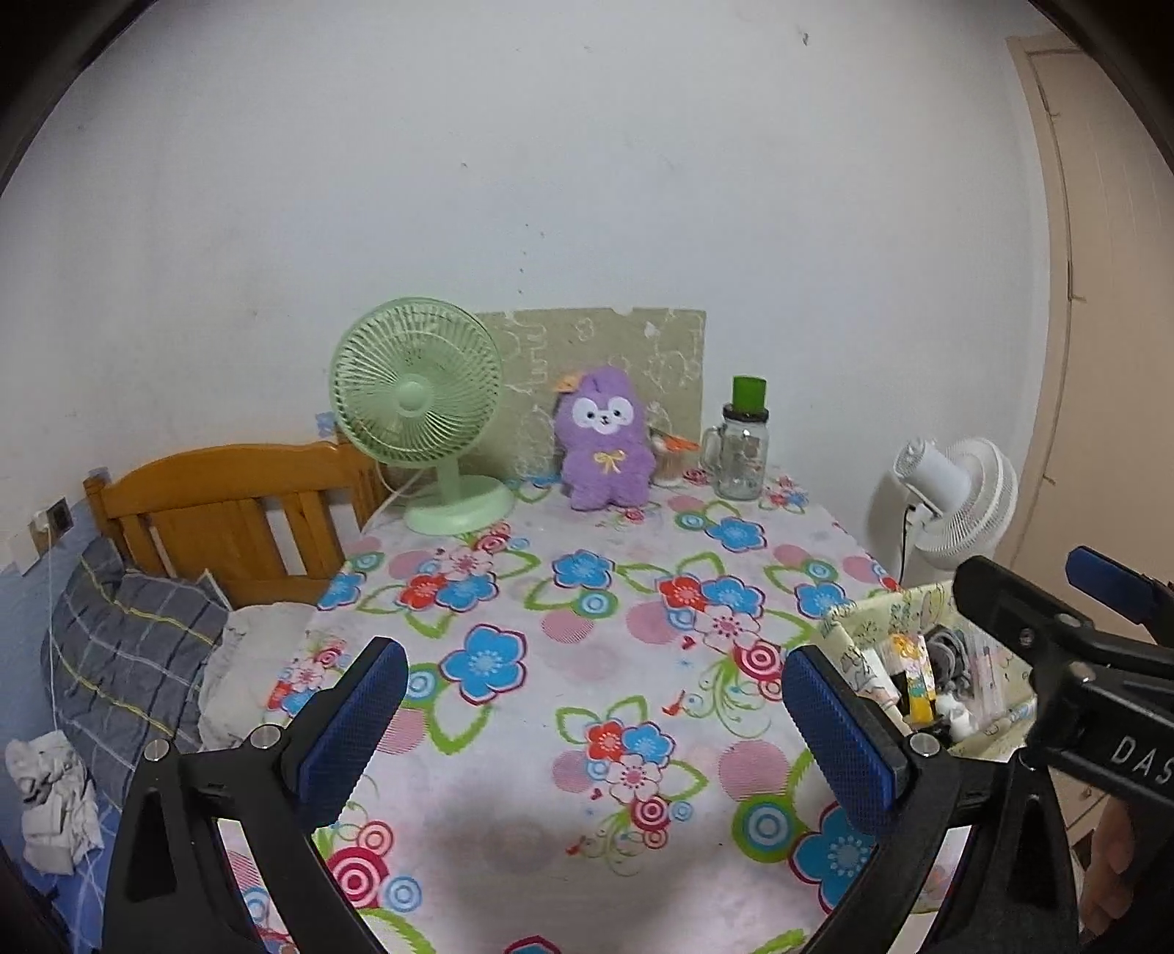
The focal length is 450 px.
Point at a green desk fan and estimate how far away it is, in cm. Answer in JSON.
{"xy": [417, 365], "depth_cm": 46.1}
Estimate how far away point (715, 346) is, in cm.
70.9
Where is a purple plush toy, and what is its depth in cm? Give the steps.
Position in the image: (609, 465)
Endpoints: (563, 445), (647, 432)
Apparent span = sqrt((647 - 563)^2 + (445 - 432)^2) = 85 px
Real span ≈ 12.8 cm
Distance from the camera = focal length * real span / apparent span = 450 * 12.8 / 85 = 67.8 cm
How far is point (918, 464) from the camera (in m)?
0.67
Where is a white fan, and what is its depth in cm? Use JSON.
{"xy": [968, 488], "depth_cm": 65.4}
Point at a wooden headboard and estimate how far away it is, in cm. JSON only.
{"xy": [230, 538], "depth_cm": 72.8}
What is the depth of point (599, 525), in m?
0.62
